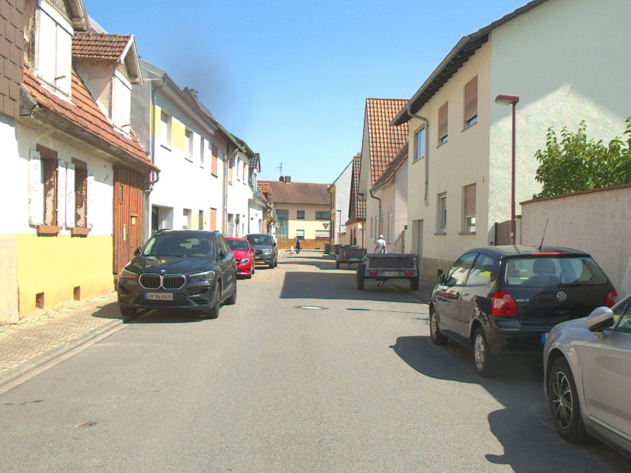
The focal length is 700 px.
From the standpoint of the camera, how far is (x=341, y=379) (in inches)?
298

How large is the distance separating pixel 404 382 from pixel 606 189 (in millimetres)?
5529

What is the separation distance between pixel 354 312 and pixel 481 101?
7.06m

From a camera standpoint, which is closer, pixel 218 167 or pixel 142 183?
pixel 142 183

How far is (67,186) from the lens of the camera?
1391 centimetres

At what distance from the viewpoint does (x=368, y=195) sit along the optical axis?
4612 cm

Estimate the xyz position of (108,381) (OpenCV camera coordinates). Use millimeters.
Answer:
(-2193, 1468, 7484)

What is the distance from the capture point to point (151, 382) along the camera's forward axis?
741cm

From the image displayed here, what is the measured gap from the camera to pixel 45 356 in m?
8.74

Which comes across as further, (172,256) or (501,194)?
(501,194)

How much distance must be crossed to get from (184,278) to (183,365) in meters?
4.25

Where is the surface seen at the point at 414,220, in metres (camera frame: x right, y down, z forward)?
(4.04, -0.62, 28.61)

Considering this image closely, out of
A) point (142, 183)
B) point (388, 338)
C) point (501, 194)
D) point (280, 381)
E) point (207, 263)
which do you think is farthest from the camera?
point (142, 183)

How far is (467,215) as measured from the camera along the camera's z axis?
65.8 feet

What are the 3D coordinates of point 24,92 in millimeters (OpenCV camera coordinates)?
(-4675, -2210, 11357)

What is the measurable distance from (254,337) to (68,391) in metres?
4.09

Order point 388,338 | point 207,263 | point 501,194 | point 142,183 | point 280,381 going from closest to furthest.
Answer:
point 280,381, point 388,338, point 207,263, point 501,194, point 142,183

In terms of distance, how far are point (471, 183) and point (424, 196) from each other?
6.90 m

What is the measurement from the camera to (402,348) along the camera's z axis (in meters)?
9.90

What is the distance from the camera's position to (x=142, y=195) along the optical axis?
20.5 meters

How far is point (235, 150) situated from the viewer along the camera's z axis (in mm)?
40289

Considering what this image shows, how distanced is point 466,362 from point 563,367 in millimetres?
3122

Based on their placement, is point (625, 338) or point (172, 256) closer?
point (625, 338)
